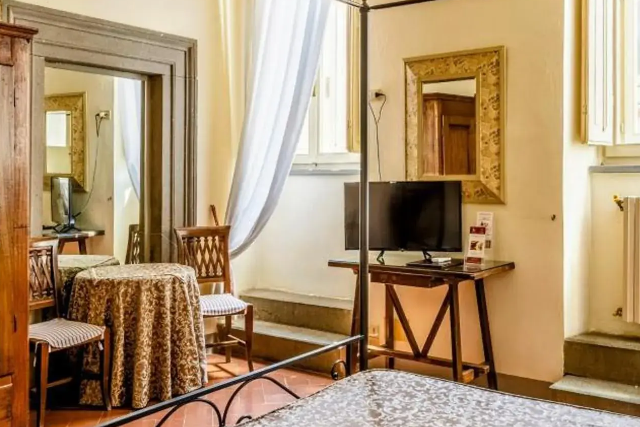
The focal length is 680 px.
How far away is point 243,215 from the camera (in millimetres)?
4876

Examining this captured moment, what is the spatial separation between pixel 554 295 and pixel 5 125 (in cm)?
288

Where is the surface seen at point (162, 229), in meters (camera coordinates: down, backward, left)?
(0.10, -4.72, 1.07)

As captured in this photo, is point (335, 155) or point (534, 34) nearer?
point (534, 34)

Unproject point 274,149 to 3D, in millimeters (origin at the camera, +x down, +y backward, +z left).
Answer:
(-454, -4721, 309)

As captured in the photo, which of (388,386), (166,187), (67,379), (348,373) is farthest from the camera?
(166,187)

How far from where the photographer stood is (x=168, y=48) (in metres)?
4.64

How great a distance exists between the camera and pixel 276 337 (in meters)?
4.61

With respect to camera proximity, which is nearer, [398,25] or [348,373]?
[348,373]

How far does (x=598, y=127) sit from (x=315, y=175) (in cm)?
196

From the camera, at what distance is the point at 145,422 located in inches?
143

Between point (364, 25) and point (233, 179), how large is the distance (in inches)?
97.5

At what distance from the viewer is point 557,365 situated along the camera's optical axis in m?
3.64

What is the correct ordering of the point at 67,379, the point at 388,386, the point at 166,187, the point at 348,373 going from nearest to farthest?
the point at 388,386 < the point at 348,373 < the point at 67,379 < the point at 166,187

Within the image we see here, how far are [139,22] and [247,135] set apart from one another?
103 centimetres

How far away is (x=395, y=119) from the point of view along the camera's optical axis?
4232 mm

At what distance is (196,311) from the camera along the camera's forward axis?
155 inches

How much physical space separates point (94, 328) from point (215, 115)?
1.93 meters

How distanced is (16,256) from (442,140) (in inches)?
93.5

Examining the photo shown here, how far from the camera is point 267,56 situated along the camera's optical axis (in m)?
4.75

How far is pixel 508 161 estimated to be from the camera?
378 centimetres

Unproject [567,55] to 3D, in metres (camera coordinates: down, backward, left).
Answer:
(-0.84, -3.55, -1.31)
